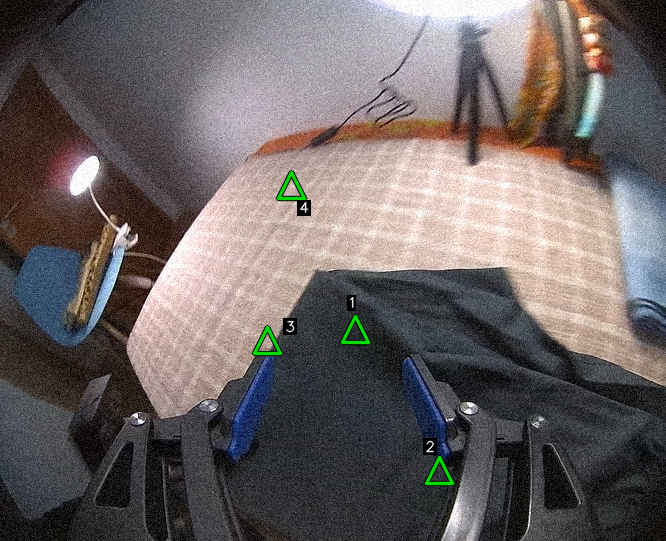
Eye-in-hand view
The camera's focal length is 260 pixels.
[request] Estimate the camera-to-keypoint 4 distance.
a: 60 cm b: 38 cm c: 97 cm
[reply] b
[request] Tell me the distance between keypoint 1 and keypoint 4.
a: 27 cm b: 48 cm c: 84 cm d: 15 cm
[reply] a
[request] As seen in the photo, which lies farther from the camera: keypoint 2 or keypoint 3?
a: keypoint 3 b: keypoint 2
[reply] a
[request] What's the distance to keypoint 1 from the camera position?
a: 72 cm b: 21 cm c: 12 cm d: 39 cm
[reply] b
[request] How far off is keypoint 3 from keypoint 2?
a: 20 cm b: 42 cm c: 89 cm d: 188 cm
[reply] a
